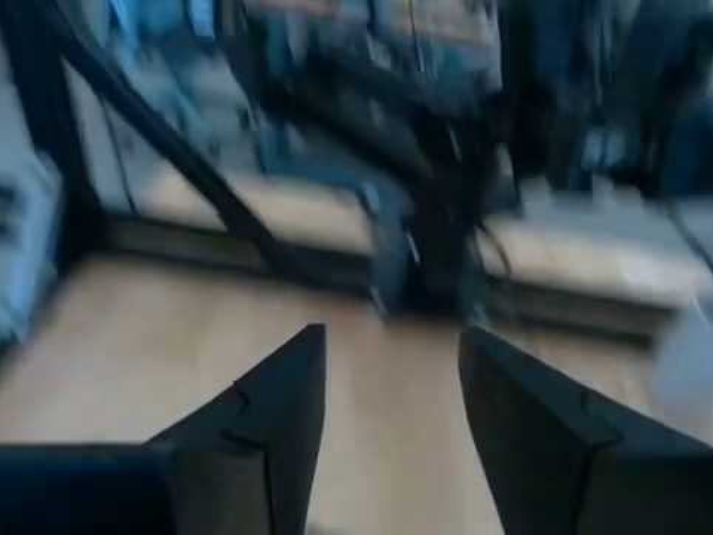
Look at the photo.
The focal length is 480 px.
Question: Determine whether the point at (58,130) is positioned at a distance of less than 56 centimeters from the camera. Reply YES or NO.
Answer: YES.

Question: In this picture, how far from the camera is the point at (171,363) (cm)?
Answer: 41.6

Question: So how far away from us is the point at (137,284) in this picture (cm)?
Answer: 48.0

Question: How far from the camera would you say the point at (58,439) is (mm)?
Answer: 352

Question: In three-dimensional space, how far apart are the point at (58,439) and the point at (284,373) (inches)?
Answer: 14.1

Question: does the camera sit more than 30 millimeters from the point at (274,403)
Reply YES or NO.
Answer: YES.

